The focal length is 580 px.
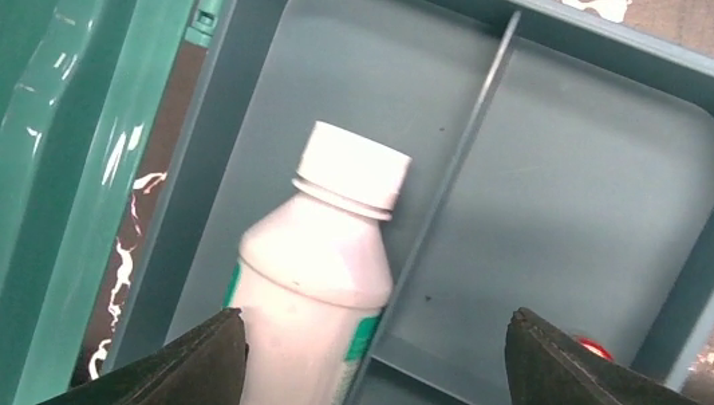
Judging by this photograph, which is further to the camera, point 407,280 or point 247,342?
point 407,280

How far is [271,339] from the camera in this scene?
143 millimetres

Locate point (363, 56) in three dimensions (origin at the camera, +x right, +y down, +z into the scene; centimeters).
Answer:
(0.2, -4.5, 18.7)

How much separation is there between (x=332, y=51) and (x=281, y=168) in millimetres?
41

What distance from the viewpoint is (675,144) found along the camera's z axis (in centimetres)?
16.6

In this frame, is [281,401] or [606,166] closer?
[281,401]

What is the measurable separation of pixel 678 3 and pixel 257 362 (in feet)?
0.78

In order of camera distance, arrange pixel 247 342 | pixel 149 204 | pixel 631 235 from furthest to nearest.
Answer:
pixel 149 204 → pixel 631 235 → pixel 247 342

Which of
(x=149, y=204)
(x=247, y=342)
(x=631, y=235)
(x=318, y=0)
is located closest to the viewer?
(x=247, y=342)

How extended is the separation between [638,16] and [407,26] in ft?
0.45

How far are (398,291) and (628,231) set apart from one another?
71 mm

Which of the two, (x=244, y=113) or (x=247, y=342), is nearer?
(x=247, y=342)

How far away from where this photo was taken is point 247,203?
19.9 cm

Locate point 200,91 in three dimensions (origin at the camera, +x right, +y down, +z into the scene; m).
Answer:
(-0.045, -0.032, 0.173)

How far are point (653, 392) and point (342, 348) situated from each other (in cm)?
8.0

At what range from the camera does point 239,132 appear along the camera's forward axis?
198 mm

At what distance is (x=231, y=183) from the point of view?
0.656 ft

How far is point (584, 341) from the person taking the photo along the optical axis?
0.17 metres

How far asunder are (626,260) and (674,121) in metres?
0.04

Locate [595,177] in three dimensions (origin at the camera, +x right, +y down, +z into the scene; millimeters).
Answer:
(71, -7, 171)

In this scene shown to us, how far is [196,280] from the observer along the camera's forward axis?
0.20 m

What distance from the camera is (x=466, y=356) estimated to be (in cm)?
18.2

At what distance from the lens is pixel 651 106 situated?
167 millimetres
